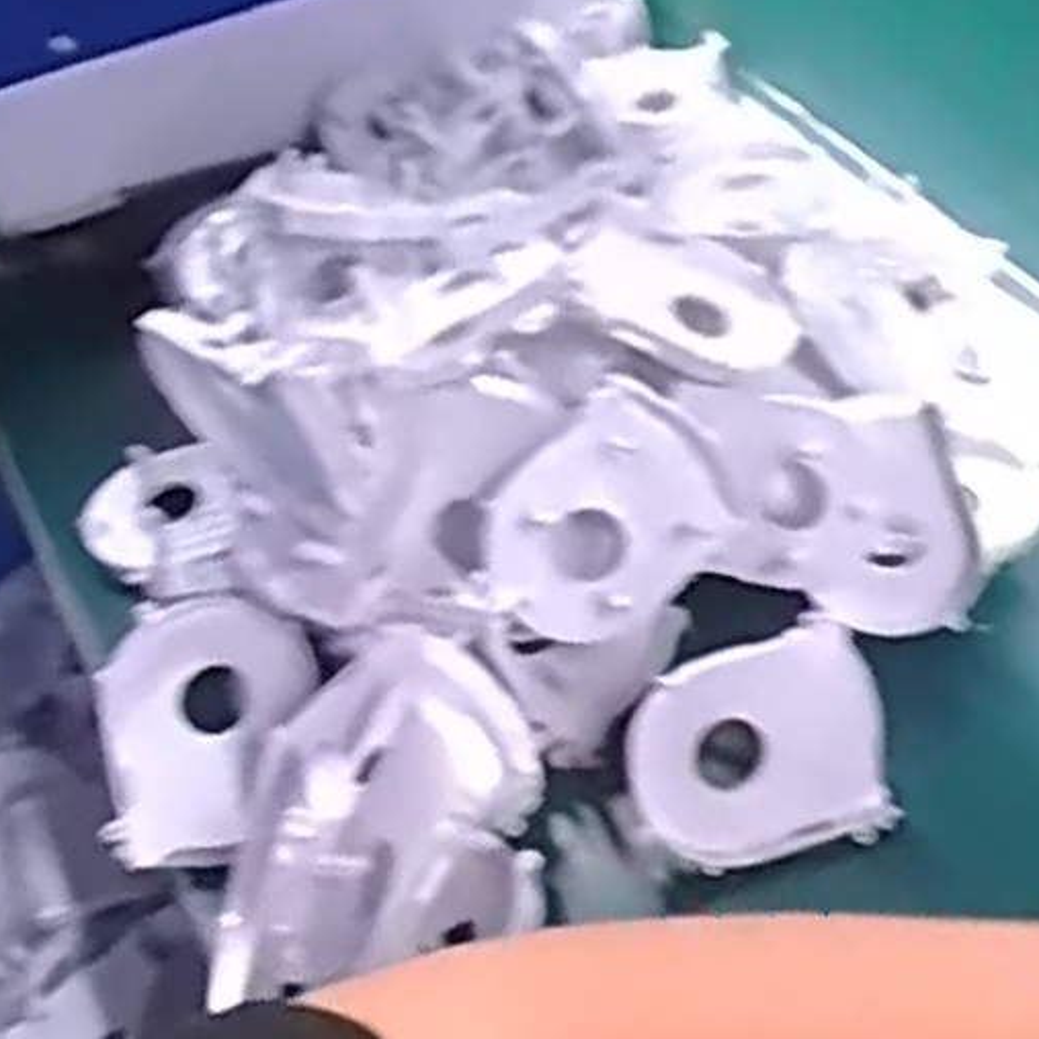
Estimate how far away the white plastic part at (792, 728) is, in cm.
45.7
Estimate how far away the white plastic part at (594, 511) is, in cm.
47.2
